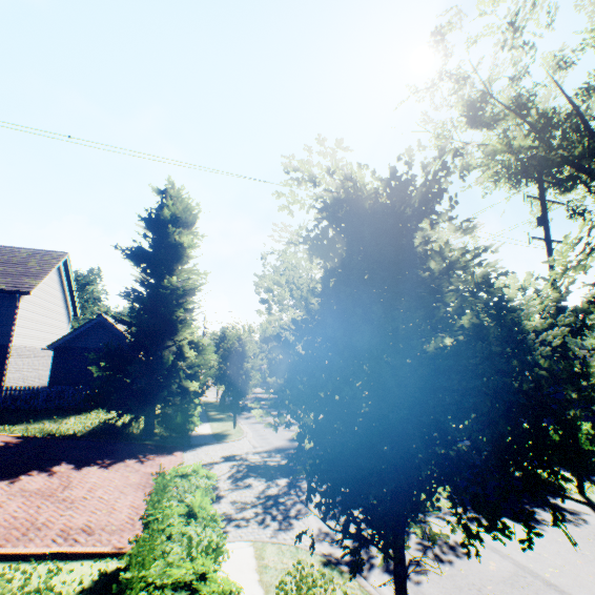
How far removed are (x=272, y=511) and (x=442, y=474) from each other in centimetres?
760

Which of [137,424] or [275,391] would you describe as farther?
[137,424]

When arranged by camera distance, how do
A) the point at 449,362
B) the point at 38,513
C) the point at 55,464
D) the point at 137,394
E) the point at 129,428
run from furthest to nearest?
the point at 129,428
the point at 137,394
the point at 55,464
the point at 38,513
the point at 449,362

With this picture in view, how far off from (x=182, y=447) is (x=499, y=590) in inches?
555

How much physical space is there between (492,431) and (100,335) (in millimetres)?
24727

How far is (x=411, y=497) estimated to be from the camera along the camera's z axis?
12.7ft

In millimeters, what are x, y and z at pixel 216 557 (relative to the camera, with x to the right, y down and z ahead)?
(-1050, 3352, 4327)

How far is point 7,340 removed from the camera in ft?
69.4

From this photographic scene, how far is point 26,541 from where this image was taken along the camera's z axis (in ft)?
23.3

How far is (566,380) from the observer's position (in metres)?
4.16

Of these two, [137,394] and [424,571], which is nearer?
[424,571]

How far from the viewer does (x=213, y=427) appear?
21687 mm

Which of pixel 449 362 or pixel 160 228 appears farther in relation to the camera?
pixel 160 228

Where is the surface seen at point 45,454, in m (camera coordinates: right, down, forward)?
(-9.64, 6.01, 12.79)

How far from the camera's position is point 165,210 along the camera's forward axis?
18.6 m

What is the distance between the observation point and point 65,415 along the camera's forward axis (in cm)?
1818

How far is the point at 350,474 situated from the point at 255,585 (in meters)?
4.66

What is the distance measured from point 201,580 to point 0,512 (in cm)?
753

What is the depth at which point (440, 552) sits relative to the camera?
7760mm

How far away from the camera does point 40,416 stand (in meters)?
17.8

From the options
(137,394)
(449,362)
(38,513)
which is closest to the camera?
(449,362)

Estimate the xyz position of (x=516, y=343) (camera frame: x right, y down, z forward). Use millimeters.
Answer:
(2284, 475, 3528)

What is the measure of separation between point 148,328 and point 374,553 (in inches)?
582
